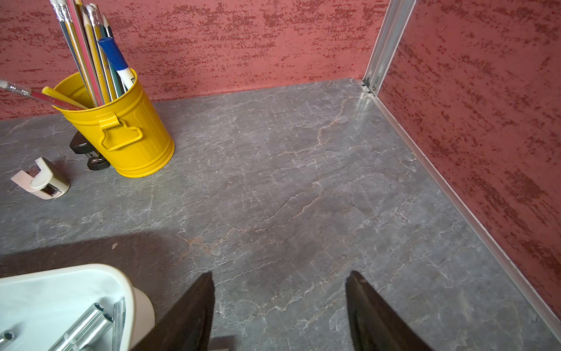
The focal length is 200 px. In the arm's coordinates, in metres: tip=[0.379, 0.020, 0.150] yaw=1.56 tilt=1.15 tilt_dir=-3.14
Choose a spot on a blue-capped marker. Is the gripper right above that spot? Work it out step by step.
Blue-capped marker: at (108, 44)
Spot straight below the gripper: (280, 315)
Error right in the image ≈ -0.198 m
Error up in the image ≈ 0.228 m
Image right, in the arm's axes = (cos(yaw), sin(yaw)) = (cos(1.56), sin(1.56)) = (0.011, 1.000)
Image up, in the arm's axes = (-sin(yaw), cos(yaw)) = (-1.000, 0.011)
Move = error right · image right + error up · image up = -0.198 · (0.011, 1.000) + 0.228 · (-1.000, 0.011) = (-0.230, -0.195) m
New position = tip + move = (0.379, 0.020) + (-0.230, -0.195) = (0.149, -0.175) m
Length of the move = √((-0.230)² + (-0.195)²) = 0.302 m
Lined up (within 0.02 m)? 0.302 ≥ 0.02, so no
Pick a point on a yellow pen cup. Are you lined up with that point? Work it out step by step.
Yellow pen cup: at (123, 128)
Spot straight below the gripper: (280, 315)
Error right in the image ≈ -0.189 m
Error up in the image ≈ 0.166 m
Image right, in the arm's axes = (cos(yaw), sin(yaw)) = (cos(1.56), sin(1.56)) = (0.011, 1.000)
Image up, in the arm's axes = (-sin(yaw), cos(yaw)) = (-1.000, 0.011)
Move = error right · image right + error up · image up = -0.189 · (0.011, 1.000) + 0.166 · (-1.000, 0.011) = (-0.168, -0.187) m
New position = tip + move = (0.379, 0.020) + (-0.168, -0.187) = (0.211, -0.167) m
Length of the move = √((-0.168)² + (-0.187)²) = 0.251 m
Lined up (within 0.02 m)? 0.251 ≥ 0.02, so no
